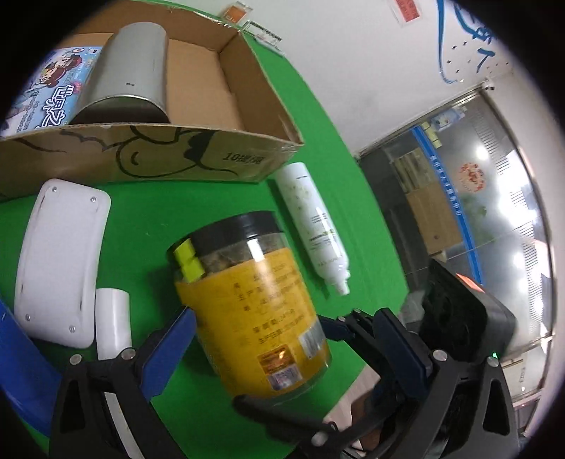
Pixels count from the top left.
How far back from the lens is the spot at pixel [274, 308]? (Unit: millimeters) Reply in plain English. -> The z-distance from the camera to the spot at pixel [274, 308] is 120 mm.
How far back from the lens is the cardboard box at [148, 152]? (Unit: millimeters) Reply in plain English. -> The z-distance from the camera to the cardboard box at [148, 152] is 139 mm.
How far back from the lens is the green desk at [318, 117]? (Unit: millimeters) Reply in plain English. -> The z-distance from the camera to the green desk at [318, 117] is 571 mm.
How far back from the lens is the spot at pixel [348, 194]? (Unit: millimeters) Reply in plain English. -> The z-distance from the camera to the spot at pixel [348, 194] is 473 mm.
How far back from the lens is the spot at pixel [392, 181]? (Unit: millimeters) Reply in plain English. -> The z-distance from the camera to the spot at pixel [392, 181] is 2129 mm.
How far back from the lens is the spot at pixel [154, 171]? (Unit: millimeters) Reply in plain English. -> The z-distance from the camera to the spot at pixel [154, 171] is 168 mm.
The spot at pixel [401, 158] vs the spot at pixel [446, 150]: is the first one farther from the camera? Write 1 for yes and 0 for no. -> 1
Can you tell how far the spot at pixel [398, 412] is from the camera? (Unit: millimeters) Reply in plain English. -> The distance between the lens and the spot at pixel [398, 412] is 83 mm.
